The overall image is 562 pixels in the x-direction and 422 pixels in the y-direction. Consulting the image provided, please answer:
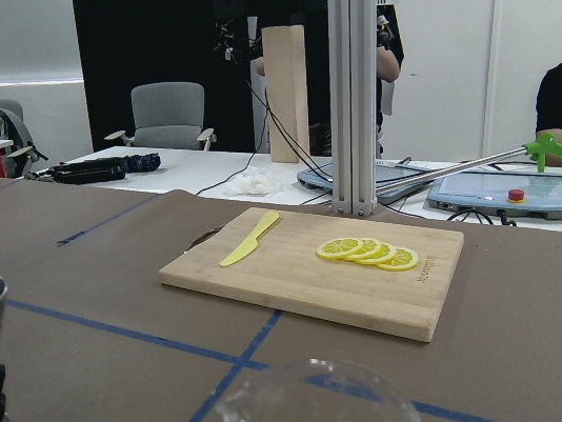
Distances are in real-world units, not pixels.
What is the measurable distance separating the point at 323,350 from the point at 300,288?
9.1cm

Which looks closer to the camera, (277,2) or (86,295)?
(86,295)

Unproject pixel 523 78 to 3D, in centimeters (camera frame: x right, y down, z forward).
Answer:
(114.5, -62.7, 230.9)

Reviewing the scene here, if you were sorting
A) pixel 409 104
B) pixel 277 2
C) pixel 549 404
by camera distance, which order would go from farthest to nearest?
pixel 409 104 → pixel 277 2 → pixel 549 404

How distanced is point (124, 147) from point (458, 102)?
1632 mm

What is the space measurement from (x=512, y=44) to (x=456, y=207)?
1.63m

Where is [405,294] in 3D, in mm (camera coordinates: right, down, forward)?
(132, 88, 518)

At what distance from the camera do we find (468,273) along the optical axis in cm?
58.9

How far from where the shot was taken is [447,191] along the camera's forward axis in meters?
1.07

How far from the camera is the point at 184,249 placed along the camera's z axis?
0.70 metres

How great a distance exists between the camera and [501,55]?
2.31m

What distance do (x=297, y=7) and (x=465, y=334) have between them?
42.52 inches

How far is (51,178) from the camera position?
1364 mm

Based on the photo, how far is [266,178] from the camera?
4.063 ft

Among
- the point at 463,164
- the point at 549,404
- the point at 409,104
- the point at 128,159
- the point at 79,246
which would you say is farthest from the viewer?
the point at 409,104

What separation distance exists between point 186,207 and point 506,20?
80.19 inches

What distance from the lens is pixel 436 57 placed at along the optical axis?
2420 mm

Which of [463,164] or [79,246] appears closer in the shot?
[79,246]

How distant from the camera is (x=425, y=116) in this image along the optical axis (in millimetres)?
2541

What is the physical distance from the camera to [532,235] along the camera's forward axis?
0.67m

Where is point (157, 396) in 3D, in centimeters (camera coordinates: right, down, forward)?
(-10.7, 16.1, 42.2)

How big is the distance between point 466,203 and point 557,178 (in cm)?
26.2
